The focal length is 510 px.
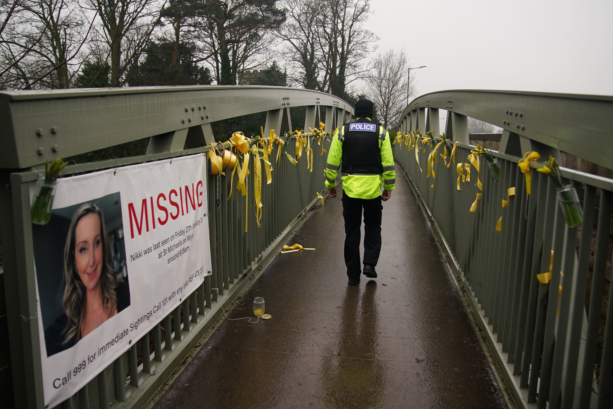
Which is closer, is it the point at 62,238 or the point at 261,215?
the point at 62,238

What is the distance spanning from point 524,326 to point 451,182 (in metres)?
3.47

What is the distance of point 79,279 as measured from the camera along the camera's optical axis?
7.52 ft

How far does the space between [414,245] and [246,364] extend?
4.00m

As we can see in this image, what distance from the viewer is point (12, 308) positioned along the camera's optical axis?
2043mm

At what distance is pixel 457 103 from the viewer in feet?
20.5

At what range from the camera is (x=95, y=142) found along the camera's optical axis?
2.43 m

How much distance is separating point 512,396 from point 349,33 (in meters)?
42.0

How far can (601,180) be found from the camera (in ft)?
6.52

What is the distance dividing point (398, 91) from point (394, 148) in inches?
1175

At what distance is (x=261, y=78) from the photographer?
32511 mm

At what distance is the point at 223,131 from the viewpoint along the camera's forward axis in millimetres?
23941

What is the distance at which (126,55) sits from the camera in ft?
63.1

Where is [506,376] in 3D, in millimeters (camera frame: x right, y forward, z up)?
(1256, 3179, -1078)

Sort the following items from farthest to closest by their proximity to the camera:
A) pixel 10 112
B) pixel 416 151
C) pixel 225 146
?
pixel 416 151 > pixel 225 146 > pixel 10 112

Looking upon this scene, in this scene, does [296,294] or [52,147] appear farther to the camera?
[296,294]

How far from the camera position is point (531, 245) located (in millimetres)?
2817

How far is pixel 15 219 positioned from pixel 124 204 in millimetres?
725

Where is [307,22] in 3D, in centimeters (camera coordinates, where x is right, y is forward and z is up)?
(5, 3919, 1403)

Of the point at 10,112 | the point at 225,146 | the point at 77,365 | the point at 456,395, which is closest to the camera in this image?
the point at 10,112

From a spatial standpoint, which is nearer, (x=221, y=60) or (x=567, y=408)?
(x=567, y=408)

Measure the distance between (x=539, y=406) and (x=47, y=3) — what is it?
4558 mm

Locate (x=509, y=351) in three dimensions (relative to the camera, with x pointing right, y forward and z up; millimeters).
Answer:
(1283, 3191, -929)
